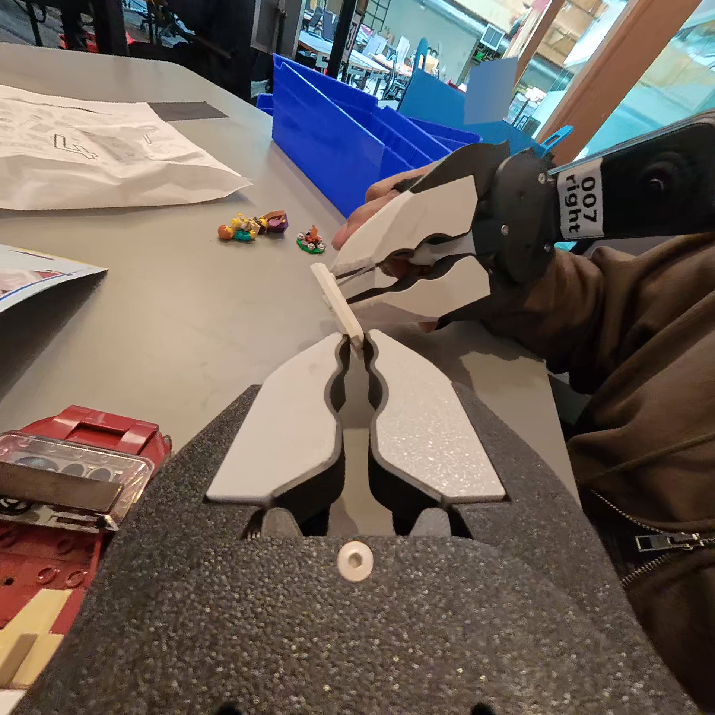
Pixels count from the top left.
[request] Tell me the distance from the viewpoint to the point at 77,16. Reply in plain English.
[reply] The photo places the point at 77,16 at a depth of 1446 mm.
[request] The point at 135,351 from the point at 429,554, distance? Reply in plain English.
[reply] The actual distance between the point at 135,351 and the point at 429,554 is close to 198 mm.
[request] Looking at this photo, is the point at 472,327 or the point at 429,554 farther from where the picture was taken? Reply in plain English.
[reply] Of the point at 472,327 and the point at 429,554, the more remote from the camera is the point at 472,327.
